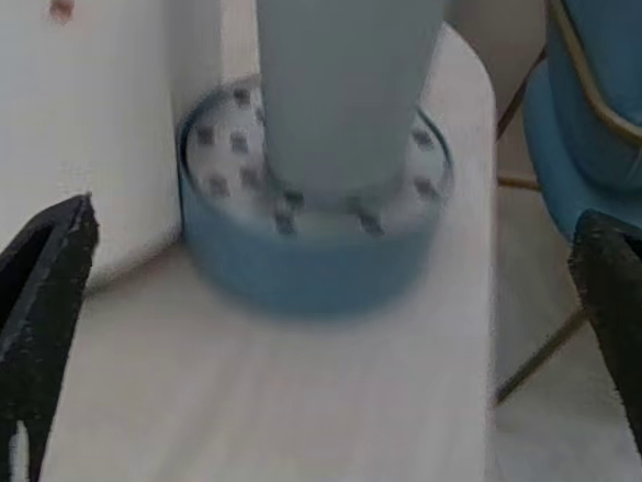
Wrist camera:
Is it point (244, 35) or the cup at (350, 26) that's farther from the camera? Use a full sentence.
Measured from the camera, the farther of point (244, 35) and the cup at (350, 26) is point (244, 35).
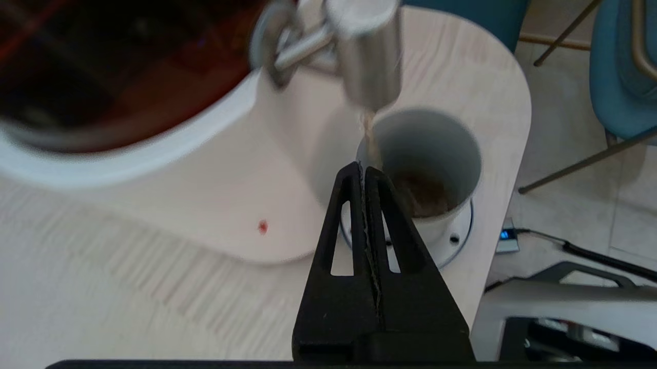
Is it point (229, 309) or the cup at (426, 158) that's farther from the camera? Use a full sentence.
Measured from the camera, the farther of point (229, 309) and the cup at (426, 158) is point (229, 309).
